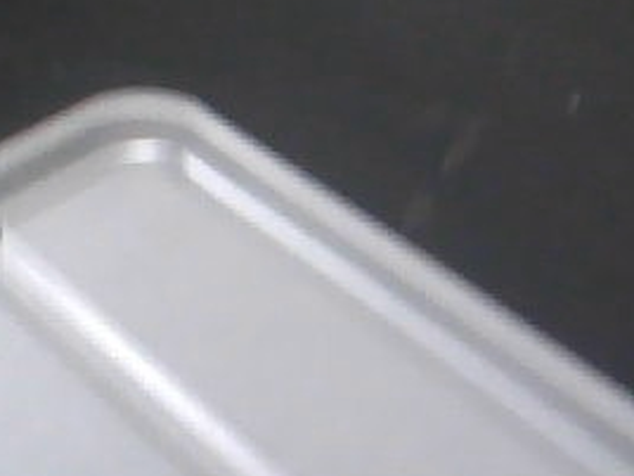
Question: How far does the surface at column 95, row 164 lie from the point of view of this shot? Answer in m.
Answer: About 0.254 meters

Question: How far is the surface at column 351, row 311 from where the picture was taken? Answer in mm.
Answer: About 223 millimeters

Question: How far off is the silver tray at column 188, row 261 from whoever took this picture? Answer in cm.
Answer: About 23.0 centimeters

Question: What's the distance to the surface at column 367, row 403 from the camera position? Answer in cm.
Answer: About 20.7 centimeters

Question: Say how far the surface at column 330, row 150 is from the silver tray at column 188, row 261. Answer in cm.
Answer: About 5.3 centimeters

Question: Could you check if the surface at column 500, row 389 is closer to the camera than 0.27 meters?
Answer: Yes

